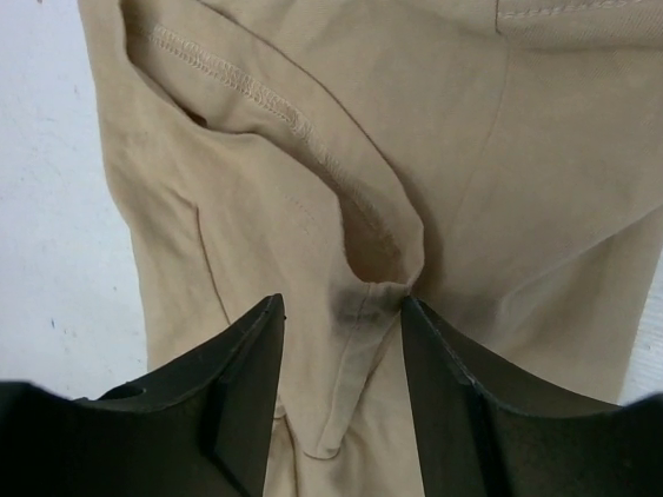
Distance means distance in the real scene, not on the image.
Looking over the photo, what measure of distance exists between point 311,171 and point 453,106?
0.189ft

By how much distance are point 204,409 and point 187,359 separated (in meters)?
0.027

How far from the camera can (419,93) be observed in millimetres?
164

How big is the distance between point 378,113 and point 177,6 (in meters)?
0.089

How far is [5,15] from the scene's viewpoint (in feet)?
0.760

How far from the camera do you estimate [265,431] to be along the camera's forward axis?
0.114m

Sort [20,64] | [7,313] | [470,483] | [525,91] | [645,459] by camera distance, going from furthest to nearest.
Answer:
[7,313] > [20,64] > [525,91] > [470,483] > [645,459]

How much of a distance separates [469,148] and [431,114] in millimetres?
18

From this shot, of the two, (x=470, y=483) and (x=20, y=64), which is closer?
(x=470, y=483)

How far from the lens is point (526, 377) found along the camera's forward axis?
80 millimetres

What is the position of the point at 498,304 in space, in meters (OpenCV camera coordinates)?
(0.060, 0.020, 0.163)

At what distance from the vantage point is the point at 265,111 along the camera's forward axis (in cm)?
18.2

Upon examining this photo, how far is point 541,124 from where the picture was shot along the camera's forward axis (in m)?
0.144

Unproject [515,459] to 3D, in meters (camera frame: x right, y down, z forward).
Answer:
(0.022, 0.025, 0.054)

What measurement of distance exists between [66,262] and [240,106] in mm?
158

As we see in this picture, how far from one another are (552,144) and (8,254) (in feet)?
1.009

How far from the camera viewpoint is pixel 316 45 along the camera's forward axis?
6.86 inches

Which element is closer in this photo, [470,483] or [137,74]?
[470,483]

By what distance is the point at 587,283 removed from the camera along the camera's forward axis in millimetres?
154

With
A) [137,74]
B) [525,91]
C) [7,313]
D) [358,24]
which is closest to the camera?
[525,91]

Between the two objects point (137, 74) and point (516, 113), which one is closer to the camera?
point (516, 113)

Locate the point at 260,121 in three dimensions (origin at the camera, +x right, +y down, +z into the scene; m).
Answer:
(-0.028, -0.050, 0.183)

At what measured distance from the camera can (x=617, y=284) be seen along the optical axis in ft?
0.498
